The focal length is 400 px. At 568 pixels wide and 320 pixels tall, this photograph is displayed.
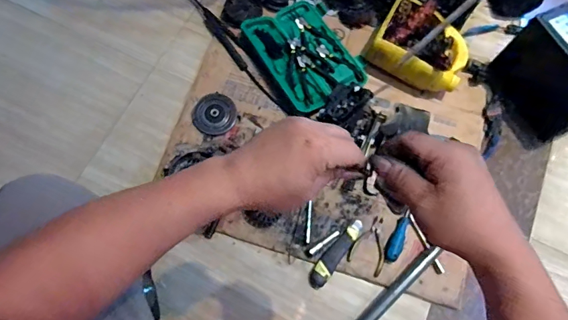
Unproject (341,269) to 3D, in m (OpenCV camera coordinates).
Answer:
(0.117, 0.225, 0.840)

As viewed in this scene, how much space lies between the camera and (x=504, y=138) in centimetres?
96.4

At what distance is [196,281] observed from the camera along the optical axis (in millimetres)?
821

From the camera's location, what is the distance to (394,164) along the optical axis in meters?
0.35

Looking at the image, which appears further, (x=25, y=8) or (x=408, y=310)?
(x=25, y=8)

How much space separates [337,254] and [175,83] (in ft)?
1.82

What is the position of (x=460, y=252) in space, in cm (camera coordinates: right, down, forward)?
(13.4, 7.1, 31.9)

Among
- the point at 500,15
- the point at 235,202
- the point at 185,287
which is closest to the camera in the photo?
the point at 235,202

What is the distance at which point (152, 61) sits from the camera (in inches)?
38.78

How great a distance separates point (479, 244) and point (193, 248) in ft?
2.09

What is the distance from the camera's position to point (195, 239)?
845mm

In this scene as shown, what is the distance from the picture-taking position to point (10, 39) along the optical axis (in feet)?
3.26

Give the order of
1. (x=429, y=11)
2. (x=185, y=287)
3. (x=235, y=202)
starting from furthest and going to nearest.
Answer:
(x=429, y=11) → (x=185, y=287) → (x=235, y=202)

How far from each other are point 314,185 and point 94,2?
1.00 meters

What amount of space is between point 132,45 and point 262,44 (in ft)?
1.10

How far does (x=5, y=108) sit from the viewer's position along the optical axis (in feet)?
3.25

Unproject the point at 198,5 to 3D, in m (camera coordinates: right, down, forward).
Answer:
(-0.233, -0.422, 1.066)

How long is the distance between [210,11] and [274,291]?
731mm

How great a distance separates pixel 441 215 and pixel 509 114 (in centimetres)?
78.9

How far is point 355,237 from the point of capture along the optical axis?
0.86 m

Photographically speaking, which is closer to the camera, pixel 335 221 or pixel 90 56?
pixel 335 221

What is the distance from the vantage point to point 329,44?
102.7cm
